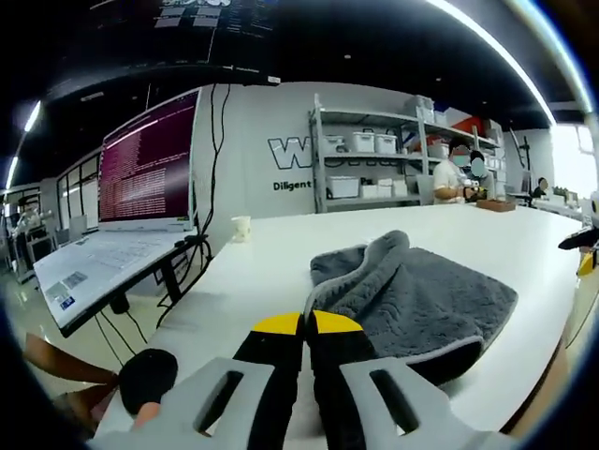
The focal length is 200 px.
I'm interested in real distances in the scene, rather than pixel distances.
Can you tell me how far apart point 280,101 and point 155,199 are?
9.453 feet

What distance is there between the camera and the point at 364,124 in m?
2.67

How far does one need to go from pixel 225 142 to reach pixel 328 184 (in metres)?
1.54

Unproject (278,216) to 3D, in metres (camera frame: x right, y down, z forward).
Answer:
(-0.353, -0.114, 2.847)

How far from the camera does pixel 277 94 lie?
2501 millimetres

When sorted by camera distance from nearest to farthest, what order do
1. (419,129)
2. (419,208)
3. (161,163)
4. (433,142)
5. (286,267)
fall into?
(161,163)
(286,267)
(419,208)
(419,129)
(433,142)

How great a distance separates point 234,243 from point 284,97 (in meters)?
2.70

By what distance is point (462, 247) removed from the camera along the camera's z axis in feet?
1.42

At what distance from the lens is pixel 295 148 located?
2.70 meters

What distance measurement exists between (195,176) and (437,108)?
4.65 metres

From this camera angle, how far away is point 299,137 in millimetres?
2680

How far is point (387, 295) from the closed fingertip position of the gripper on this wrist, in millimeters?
185

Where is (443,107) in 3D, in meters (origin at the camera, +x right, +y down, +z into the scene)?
(2.992, -2.483, 2.877)

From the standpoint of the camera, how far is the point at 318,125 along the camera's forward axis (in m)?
2.04

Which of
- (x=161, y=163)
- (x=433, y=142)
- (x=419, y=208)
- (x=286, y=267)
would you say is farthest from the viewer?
(x=433, y=142)

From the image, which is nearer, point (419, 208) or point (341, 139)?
point (419, 208)

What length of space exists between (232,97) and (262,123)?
63.0 cm

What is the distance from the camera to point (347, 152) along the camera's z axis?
2.23 metres

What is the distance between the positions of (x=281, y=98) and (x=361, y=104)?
127.8cm

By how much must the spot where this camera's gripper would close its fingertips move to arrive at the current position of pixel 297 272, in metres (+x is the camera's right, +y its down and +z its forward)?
(-0.010, 0.054, 0.296)

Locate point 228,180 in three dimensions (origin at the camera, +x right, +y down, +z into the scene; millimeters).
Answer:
(-1011, -592, 2530)

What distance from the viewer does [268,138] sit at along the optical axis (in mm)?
2615

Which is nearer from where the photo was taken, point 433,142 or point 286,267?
point 286,267

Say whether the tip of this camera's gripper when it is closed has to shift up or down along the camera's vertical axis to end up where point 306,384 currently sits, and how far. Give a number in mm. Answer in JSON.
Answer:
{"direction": "down", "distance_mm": 109}

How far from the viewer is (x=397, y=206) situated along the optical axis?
2995 mm

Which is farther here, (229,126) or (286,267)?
(229,126)

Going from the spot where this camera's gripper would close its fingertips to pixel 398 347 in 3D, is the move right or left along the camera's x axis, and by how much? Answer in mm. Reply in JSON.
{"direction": "right", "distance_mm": 112}
